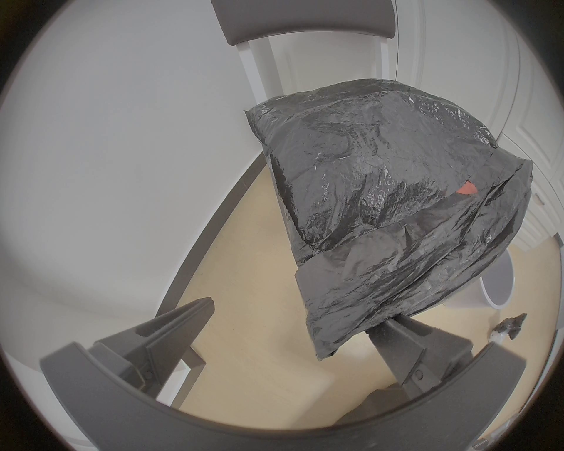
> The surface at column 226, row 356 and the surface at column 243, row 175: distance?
34 inches.
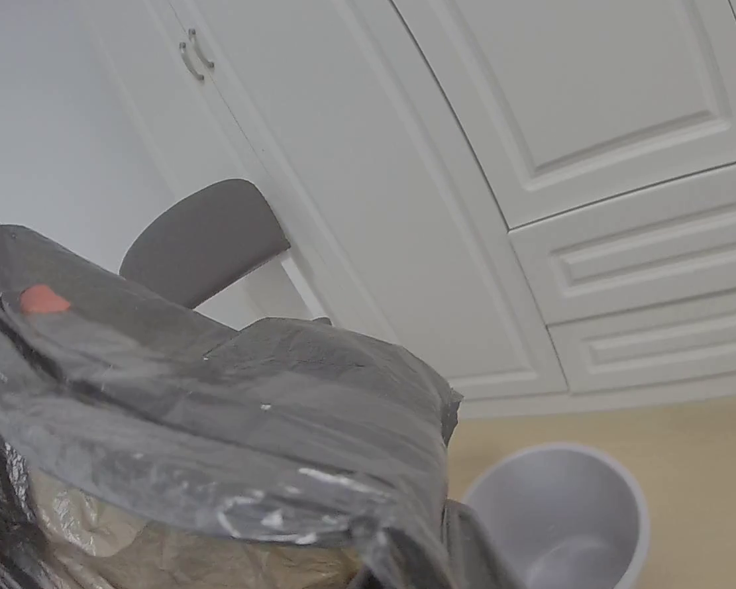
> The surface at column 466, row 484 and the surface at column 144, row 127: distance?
49 inches.
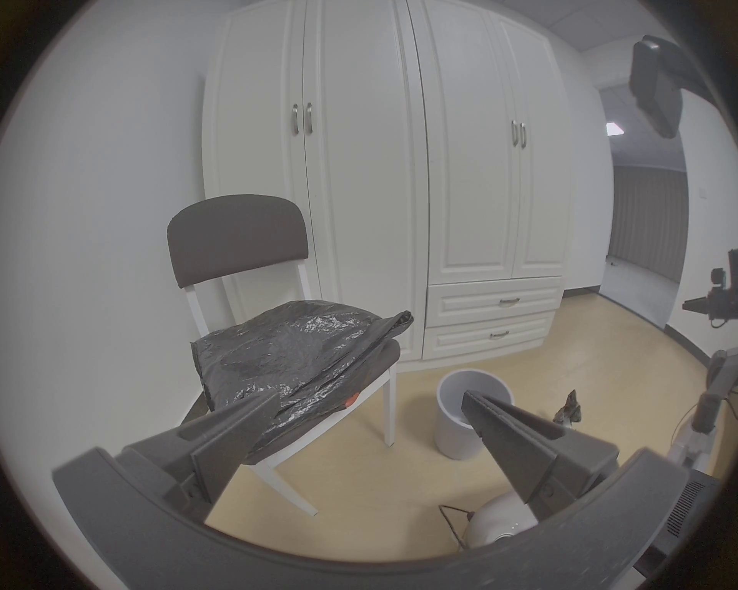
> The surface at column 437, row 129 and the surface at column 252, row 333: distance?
32 inches.
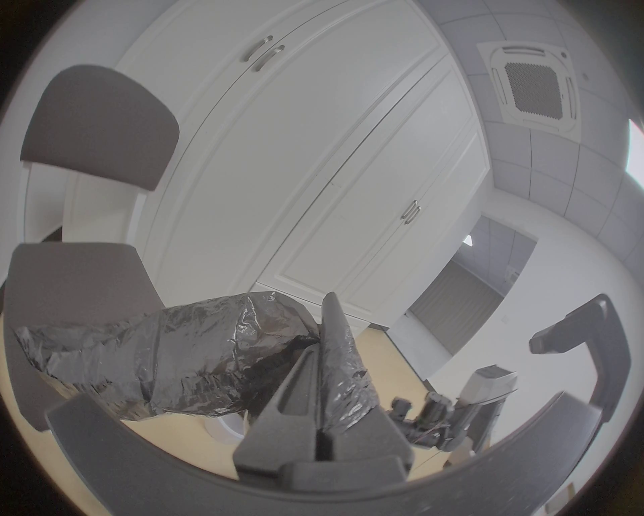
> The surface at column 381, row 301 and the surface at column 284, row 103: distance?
41 inches.
